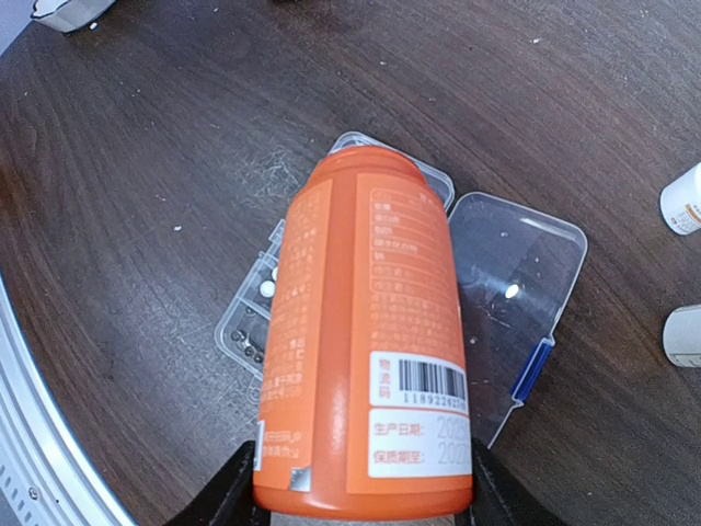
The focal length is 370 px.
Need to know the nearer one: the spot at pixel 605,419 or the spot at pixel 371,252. The spot at pixel 371,252
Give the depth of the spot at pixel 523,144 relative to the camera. 19.1 cm
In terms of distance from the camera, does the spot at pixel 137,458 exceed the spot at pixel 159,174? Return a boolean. False
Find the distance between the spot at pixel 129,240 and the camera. 20.3 cm
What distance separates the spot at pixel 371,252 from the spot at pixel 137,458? 19.8 cm
